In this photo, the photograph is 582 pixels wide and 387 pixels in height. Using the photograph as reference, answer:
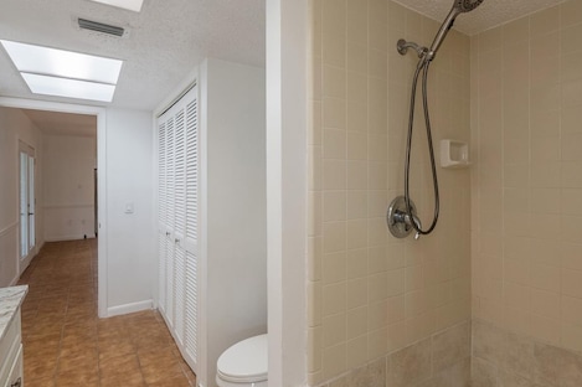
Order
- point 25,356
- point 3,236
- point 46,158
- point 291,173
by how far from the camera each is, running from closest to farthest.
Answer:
point 291,173 → point 25,356 → point 3,236 → point 46,158

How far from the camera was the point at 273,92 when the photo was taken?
113 centimetres

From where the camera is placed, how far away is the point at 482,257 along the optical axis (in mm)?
1672

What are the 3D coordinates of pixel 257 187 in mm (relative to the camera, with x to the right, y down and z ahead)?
(-221, -41, 2154)

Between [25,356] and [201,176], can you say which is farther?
[25,356]

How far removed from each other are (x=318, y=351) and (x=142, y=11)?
1614 millimetres

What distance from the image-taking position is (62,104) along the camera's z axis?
302cm

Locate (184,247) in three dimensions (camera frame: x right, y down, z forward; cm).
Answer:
(-80, 40, 245)

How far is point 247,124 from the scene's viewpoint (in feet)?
6.96

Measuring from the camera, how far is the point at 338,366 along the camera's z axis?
1220mm

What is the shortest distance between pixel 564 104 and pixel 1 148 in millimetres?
5105

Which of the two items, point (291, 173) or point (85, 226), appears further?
point (85, 226)

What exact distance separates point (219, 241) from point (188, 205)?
527mm

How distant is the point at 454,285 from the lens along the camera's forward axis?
1.63 m

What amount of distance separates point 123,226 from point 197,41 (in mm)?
2337

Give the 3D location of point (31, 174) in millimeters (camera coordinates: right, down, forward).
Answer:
(-4457, -343, 5629)

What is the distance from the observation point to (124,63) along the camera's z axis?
2.08m

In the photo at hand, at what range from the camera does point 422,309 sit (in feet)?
4.87

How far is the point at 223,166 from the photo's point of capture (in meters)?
2.04

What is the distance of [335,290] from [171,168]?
6.83ft

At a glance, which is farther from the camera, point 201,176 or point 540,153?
point 201,176

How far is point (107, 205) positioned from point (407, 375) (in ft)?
10.1

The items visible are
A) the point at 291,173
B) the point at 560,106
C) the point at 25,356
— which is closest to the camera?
the point at 291,173
